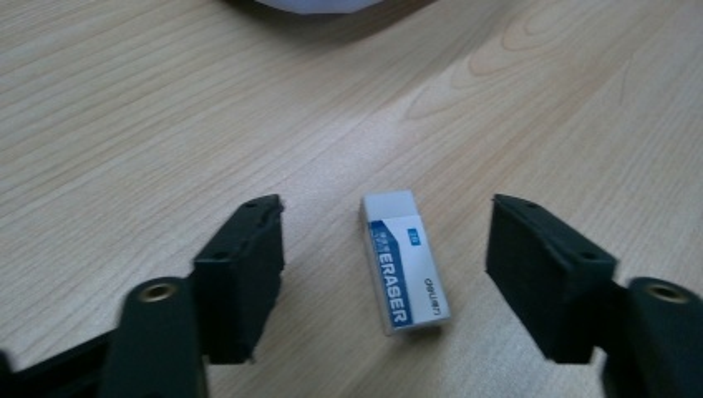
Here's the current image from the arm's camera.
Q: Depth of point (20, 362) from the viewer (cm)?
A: 9.5 cm
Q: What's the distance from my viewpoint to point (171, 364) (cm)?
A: 4.9 cm
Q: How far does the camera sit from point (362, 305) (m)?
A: 0.111 m
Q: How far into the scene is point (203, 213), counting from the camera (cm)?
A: 12.1 cm
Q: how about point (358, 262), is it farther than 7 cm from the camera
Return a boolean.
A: true
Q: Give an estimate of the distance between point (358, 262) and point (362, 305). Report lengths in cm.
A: 1.4 cm
